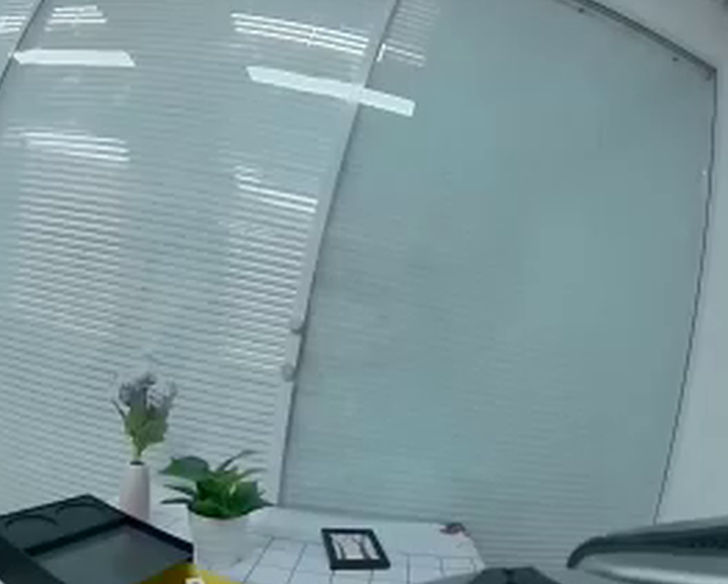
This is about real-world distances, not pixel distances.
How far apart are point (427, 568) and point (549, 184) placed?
0.983 m

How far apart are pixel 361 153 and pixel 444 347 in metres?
0.524

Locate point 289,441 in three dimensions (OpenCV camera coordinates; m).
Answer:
(-0.188, 0.346, 0.980)

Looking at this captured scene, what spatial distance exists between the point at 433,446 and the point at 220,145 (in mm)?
918

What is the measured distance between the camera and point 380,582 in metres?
0.641

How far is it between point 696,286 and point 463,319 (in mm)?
736

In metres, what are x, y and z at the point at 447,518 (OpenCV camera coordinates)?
(0.184, 0.567, 0.935)

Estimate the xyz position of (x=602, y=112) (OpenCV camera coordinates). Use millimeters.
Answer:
(653, -559, 1067)

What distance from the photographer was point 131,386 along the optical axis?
0.774m

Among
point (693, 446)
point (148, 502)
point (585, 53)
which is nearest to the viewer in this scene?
point (148, 502)

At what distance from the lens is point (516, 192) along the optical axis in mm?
1043

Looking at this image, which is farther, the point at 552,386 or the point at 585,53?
the point at 585,53

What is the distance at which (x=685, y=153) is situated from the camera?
1044 mm

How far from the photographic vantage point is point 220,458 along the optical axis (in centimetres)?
97.9

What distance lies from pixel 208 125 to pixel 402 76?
50.6 cm

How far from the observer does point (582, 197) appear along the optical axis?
3.396 feet

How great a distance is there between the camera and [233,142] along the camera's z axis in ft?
3.562

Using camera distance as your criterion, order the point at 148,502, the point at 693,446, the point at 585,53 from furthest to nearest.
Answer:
the point at 585,53, the point at 693,446, the point at 148,502

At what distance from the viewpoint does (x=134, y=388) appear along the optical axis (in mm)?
772

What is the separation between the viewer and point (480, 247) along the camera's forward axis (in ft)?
3.367

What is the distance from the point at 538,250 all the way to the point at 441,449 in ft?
1.872

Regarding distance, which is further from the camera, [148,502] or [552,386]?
[552,386]

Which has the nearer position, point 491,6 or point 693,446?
point 693,446
